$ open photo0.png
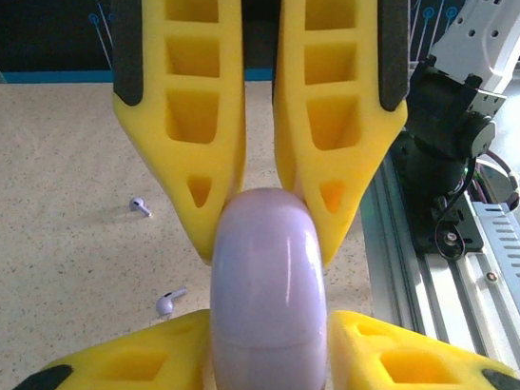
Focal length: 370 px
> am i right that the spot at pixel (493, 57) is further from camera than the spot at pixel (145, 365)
yep
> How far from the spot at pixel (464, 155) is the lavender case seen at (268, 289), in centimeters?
35.3 centimeters
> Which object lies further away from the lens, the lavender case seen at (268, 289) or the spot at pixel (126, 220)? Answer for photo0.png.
the spot at pixel (126, 220)
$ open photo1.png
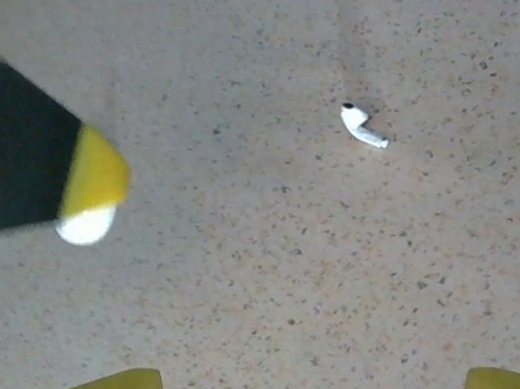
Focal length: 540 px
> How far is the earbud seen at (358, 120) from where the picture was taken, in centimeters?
28.0 centimeters
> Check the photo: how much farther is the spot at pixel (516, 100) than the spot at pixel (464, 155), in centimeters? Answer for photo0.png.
21.6 centimeters
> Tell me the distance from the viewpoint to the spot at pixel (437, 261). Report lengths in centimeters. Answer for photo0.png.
37.3 centimeters
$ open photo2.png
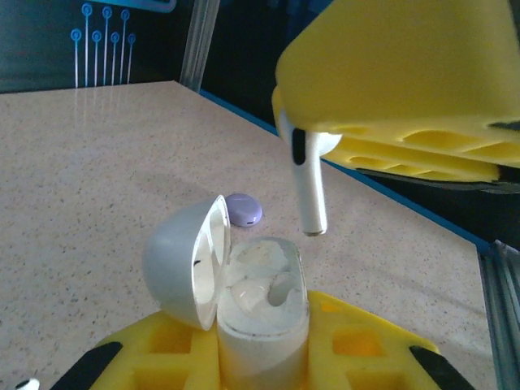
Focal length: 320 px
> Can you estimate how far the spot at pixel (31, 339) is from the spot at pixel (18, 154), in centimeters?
23.8 centimeters
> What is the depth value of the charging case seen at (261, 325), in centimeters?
6.3 centimeters
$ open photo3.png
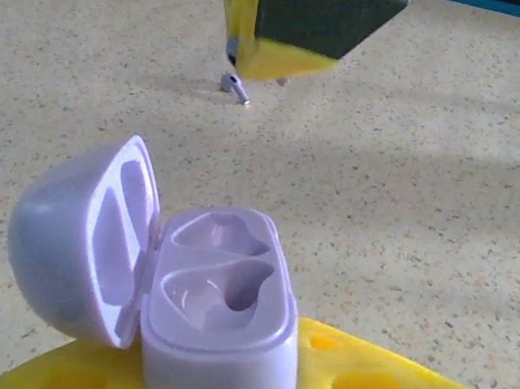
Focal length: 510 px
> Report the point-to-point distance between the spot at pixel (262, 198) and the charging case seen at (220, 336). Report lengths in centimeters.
25.5 centimeters
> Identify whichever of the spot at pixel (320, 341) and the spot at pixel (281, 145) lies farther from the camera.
the spot at pixel (281, 145)
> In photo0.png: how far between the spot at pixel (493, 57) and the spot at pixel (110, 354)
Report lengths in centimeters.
35.9 centimeters
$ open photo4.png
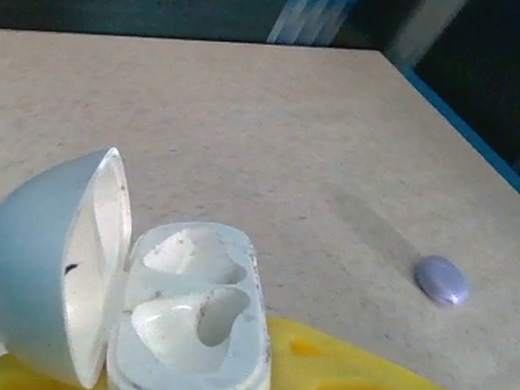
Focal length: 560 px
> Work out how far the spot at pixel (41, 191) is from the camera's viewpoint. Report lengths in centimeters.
7.1 centimeters
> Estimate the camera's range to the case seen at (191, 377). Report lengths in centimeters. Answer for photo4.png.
6.5 centimeters
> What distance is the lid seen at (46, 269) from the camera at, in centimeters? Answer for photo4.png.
6.1 centimeters
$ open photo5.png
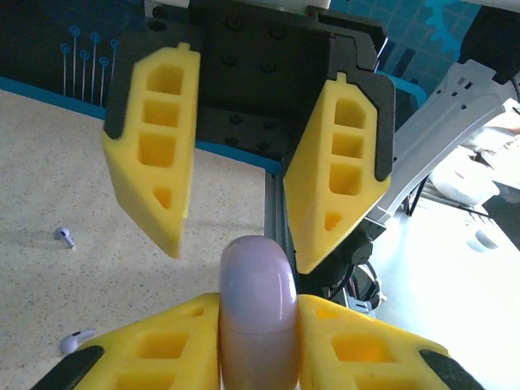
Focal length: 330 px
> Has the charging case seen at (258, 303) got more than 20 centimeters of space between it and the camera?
nope
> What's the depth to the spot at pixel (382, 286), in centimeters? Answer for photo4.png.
54.7 centimeters
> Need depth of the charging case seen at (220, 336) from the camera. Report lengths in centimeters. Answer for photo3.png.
5.8 centimeters
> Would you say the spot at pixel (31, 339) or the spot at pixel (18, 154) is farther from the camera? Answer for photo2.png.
the spot at pixel (18, 154)
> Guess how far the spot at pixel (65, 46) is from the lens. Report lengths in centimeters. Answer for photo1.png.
49.3 centimeters
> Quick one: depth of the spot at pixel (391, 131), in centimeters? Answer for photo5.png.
11.4 centimeters
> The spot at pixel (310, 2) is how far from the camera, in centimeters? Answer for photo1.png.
33.9 centimeters
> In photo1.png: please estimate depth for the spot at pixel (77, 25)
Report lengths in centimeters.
49.3 centimeters
